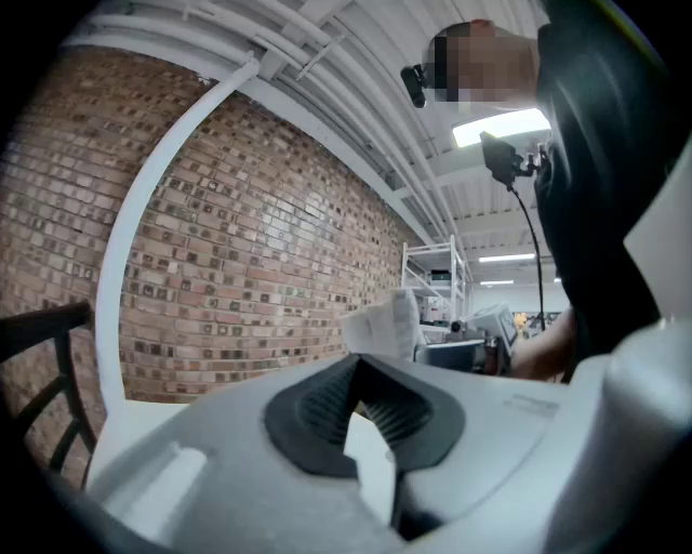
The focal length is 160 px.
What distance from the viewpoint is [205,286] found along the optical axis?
0.596 metres

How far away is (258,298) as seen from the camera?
0.776 meters

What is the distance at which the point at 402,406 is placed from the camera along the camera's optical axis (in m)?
0.065

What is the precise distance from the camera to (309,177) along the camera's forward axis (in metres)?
1.014

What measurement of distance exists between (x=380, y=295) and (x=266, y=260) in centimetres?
108.3

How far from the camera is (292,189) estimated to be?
92.2cm

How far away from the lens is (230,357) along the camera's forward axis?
64.0 cm

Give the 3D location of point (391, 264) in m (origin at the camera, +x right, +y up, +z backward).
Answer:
(0.468, 0.106, -1.735)

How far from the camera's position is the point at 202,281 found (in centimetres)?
58.7

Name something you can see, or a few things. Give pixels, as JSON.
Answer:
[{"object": "cloth", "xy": [384, 324]}]

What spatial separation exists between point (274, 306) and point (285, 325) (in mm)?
131

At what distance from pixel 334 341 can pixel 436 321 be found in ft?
3.416

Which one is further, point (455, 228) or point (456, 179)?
point (455, 228)

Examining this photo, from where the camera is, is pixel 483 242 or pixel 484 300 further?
pixel 484 300

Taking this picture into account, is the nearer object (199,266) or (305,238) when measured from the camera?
(199,266)

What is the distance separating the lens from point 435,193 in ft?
5.830

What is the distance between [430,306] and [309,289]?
1.902 meters

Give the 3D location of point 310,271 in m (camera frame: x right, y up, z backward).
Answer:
(-0.242, 0.021, -1.015)
